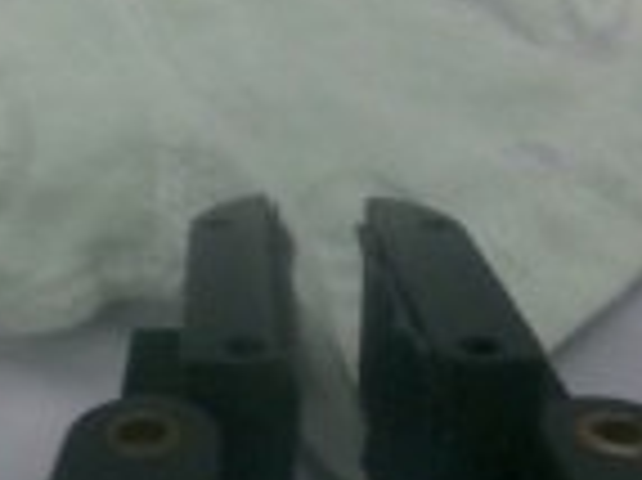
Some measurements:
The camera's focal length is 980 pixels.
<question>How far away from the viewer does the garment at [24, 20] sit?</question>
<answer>4.9 inches</answer>
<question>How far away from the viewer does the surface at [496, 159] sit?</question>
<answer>4.8 inches</answer>
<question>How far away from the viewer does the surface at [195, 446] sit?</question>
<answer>2.6 inches</answer>
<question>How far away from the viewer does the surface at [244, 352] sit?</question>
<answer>3.0 inches</answer>
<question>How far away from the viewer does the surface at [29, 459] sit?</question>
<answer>4.3 inches</answer>
